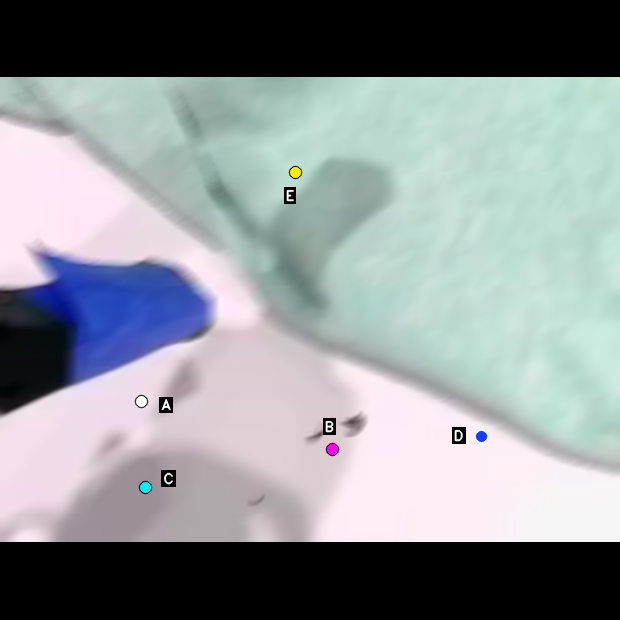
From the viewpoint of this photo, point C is 0.157 meters away.
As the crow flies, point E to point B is 0.061 meters.
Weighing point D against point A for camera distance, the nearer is point D.
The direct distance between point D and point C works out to 0.070 meters.
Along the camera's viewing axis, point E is 0.154 meters out.
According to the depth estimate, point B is 0.144 meters from the camera.
